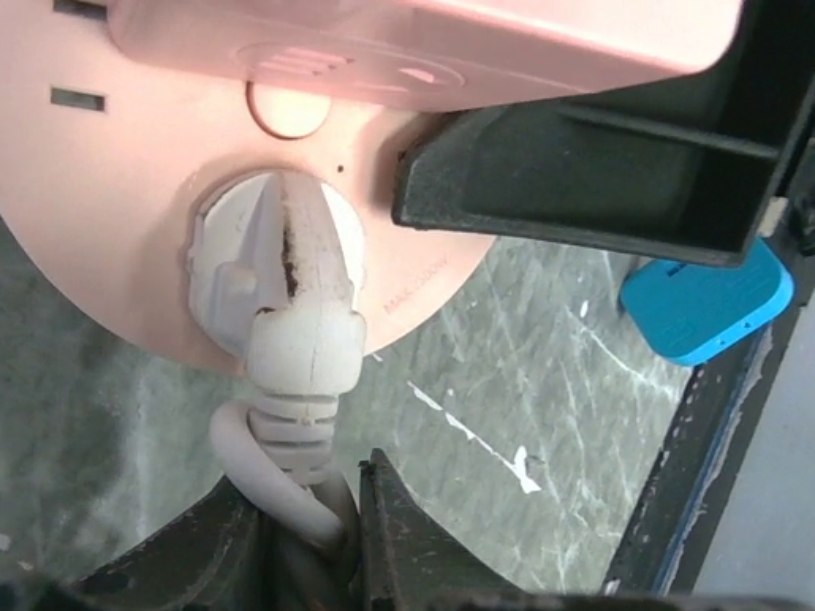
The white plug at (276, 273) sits 0.057 m from the gripper's fingertips.
